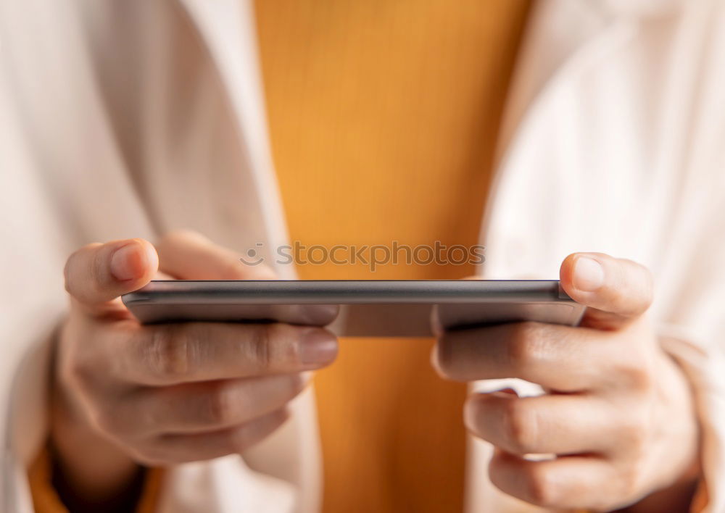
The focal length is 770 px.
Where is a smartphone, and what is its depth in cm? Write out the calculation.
Position in the image: (362, 305)
Opposite edges: (122, 298), (583, 309)
Size in the image = sqrt((583 - 122)^2 + (309 - 298)^2) = 461 px
Real size ≈ 15.0 cm
Depth = focal length * real size / size in the image = 770 * 15.0 / 461 = 25.1 cm
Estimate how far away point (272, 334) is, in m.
0.296
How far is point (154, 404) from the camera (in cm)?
32.4
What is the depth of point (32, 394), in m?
0.382
